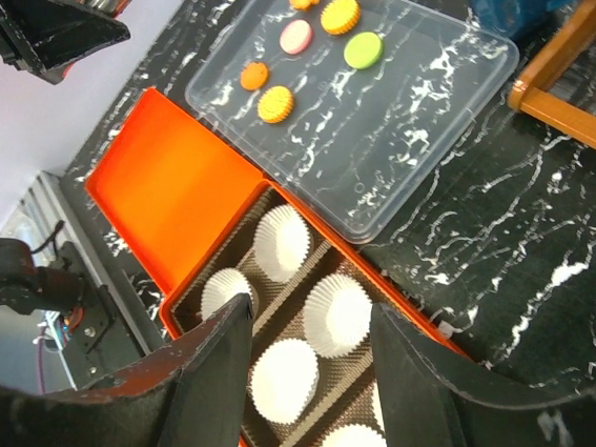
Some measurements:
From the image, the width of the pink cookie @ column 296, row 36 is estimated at 4 cm.
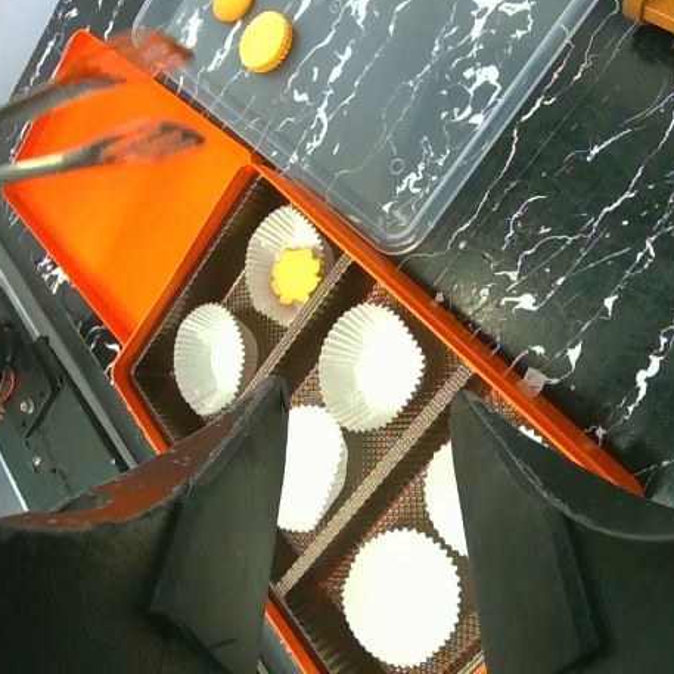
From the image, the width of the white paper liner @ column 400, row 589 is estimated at 7 cm.
